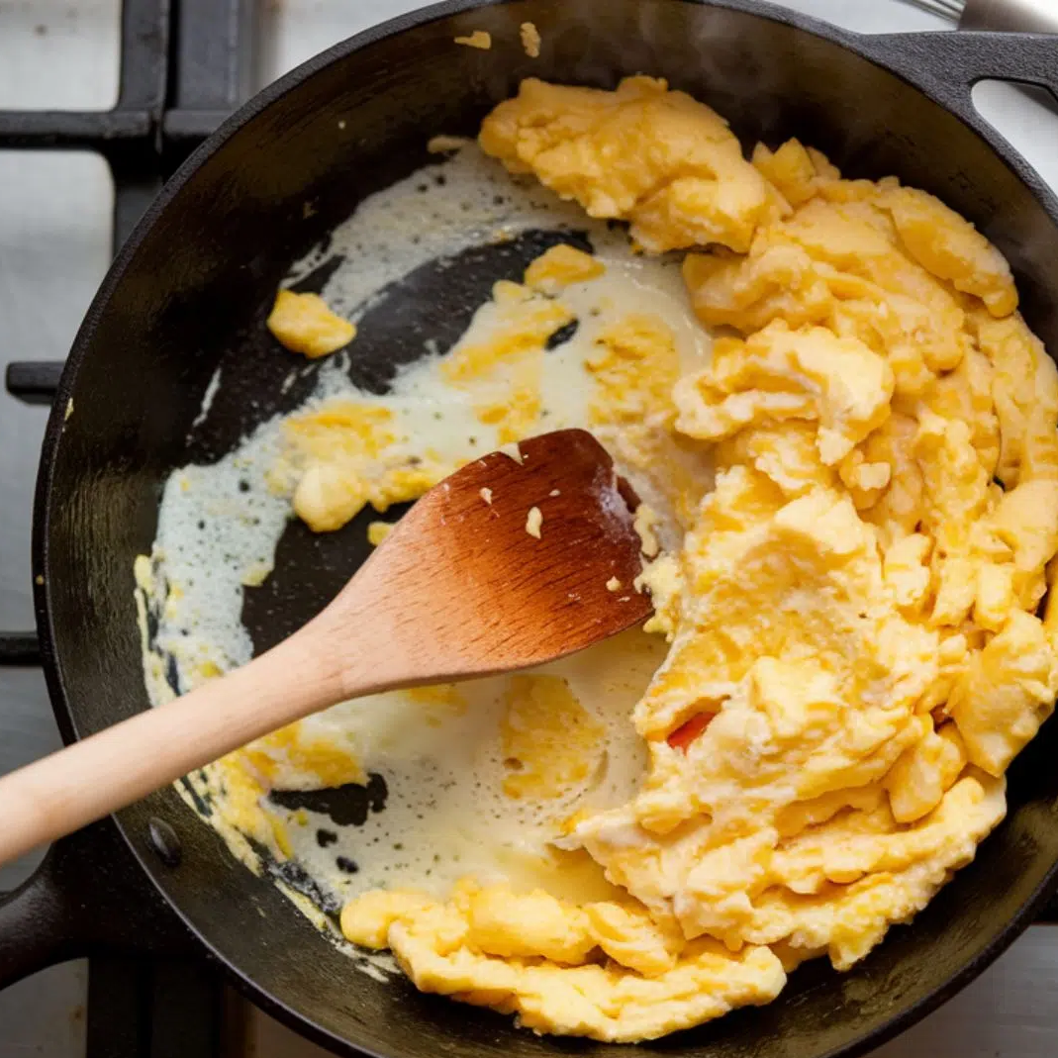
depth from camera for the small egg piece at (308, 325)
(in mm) I'd say 513 mm.
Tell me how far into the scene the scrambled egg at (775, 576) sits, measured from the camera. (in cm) I'd estimate 48.0 cm.
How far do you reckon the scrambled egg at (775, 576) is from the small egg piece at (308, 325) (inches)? My estimate is 5.2 in.
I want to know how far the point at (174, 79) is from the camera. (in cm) The point at (174, 79) sits about 49.4 cm away.
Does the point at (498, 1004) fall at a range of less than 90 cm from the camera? Yes.
